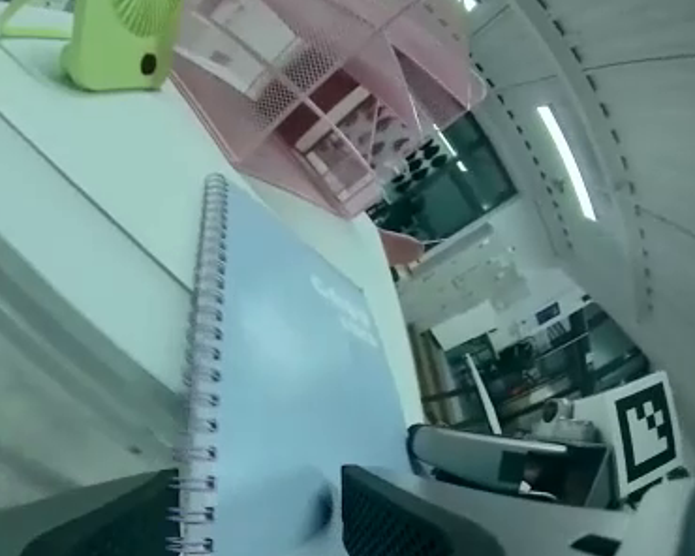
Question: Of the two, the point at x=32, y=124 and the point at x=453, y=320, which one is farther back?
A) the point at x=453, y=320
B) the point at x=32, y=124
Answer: A)

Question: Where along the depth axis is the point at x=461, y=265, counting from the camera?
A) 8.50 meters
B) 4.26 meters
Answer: B)

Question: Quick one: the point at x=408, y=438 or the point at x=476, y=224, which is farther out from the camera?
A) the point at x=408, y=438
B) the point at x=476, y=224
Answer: B)

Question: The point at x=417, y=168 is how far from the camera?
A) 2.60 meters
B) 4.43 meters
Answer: B)

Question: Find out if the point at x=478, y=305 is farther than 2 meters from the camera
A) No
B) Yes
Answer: B)

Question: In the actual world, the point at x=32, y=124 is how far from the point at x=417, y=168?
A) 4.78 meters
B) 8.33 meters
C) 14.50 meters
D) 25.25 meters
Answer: A)

